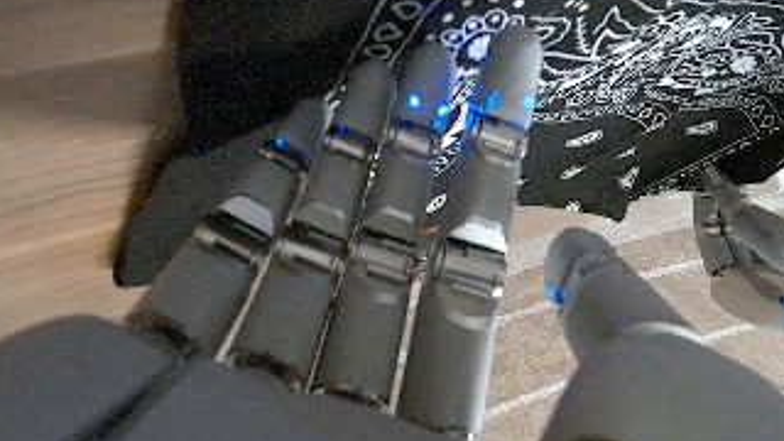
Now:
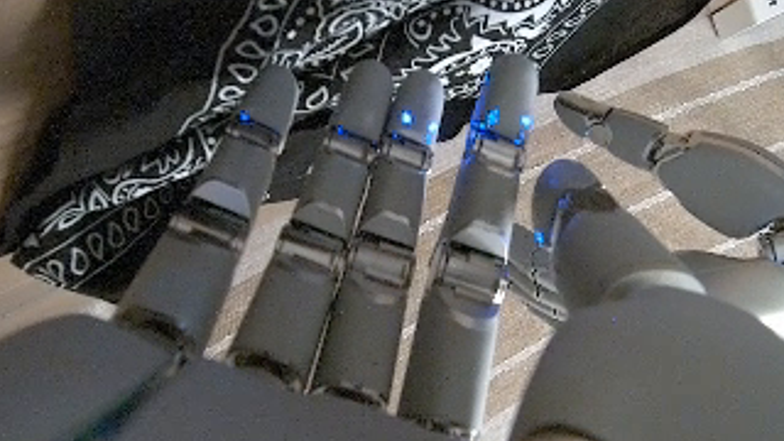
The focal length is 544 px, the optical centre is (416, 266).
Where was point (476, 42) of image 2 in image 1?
hidden
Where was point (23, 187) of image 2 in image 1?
hidden
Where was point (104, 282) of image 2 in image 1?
hidden
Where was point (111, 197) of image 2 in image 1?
hidden
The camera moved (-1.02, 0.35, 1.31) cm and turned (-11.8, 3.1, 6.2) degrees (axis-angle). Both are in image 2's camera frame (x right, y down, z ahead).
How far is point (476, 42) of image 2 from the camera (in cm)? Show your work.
Same point in image 1: hidden, so can't triangulate
Depth by eye ≈ 22.1 cm
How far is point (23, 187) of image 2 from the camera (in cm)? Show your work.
Same point in image 1: hidden, so can't triangulate
Depth by eye ≈ 19.5 cm
